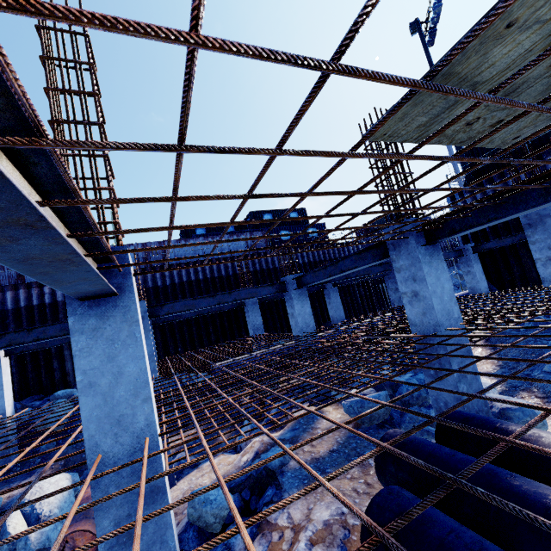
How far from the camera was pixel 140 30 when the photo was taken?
25.7 inches

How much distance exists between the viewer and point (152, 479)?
6.52ft

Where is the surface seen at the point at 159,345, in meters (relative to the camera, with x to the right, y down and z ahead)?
(-6.76, 4.10, 16.09)

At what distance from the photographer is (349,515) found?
4.17 meters

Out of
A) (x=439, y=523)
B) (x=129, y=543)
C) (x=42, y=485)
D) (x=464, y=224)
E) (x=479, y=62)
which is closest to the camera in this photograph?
(x=479, y=62)

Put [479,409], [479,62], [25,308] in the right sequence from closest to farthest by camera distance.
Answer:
[479,62], [479,409], [25,308]

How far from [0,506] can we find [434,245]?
12723 mm

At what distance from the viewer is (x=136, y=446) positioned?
2.68m

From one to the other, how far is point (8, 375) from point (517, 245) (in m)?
22.8

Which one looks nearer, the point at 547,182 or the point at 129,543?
the point at 129,543

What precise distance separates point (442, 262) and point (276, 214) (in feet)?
74.5

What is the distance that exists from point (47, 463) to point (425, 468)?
346cm

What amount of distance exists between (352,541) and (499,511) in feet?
8.32

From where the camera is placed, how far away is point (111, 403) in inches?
105

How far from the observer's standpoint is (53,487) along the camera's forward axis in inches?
283

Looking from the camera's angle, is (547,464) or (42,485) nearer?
(547,464)

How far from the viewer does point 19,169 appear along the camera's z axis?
1.23 m

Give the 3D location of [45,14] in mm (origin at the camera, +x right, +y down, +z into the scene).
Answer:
(-485, -551, 581)

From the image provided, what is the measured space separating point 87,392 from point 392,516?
2.87m

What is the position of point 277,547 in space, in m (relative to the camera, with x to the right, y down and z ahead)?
(0.03, 4.06, 4.11)

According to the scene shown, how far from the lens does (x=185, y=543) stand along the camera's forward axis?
4504mm

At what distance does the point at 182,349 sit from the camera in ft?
54.6

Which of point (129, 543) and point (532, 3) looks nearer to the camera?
point (532, 3)
